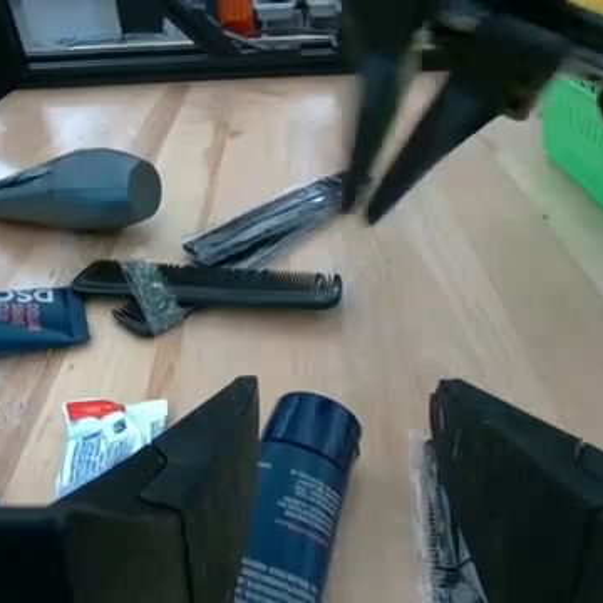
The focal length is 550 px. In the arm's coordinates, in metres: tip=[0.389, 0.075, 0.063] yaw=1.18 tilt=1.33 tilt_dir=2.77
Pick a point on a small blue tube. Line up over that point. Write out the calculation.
Small blue tube: at (297, 483)
Going straight down, the gripper lands at: (348, 580)
Error right in the image ≈ -0.013 m
Error up in the image ≈ 0.012 m
Image right, in the arm's axes = (cos(yaw), sin(yaw)) = (cos(1.18), sin(1.18)) = (0.381, 0.925)
Image up, in the arm's axes = (-sin(yaw), cos(yaw)) = (-0.925, 0.381)
Move = error right * image right + error up * image up = -0.013 * (0.381, 0.925) + 0.012 * (-0.925, 0.381) = (-0.016, -0.007) m
New position = tip + move = (0.389, 0.075) + (-0.016, -0.007) = (0.373, 0.068) m
Distance to move = sqrt((-0.016)^2 + (-0.007)^2) = 0.017 m
Lined up before the move (within 0.02 m)? 0.017 < 0.02, so yes
